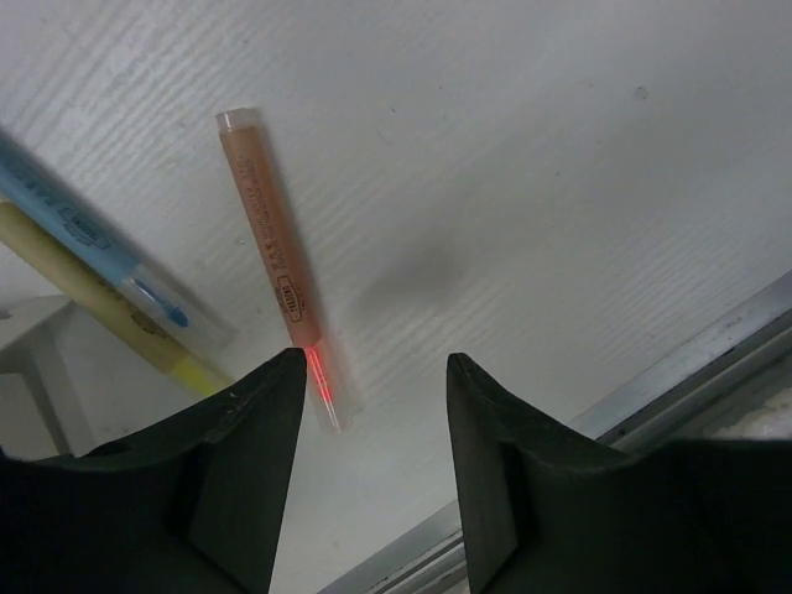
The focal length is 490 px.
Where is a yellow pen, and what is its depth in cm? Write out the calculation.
Position in the image: (22, 235)
Opposite edges: (93, 316), (115, 289)
Span in pixels = sqrt((115 - 93)**2 + (316 - 289)**2) = 35 px
True span ~ 1.2 cm
Distance from the camera = focal length * true span / span in pixels = 490 * 1.2 / 35 = 16.8 cm
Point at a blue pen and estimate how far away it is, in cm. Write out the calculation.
Position in the image: (40, 197)
Opposite edges: (89, 265), (115, 236)
Span in pixels = sqrt((115 - 89)**2 + (265 - 236)**2) = 39 px
True span ~ 1.2 cm
Distance from the camera = focal length * true span / span in pixels = 490 * 1.2 / 39 = 15.1 cm
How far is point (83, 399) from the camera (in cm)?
18.7
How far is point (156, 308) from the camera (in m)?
0.17
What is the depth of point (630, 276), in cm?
17.7
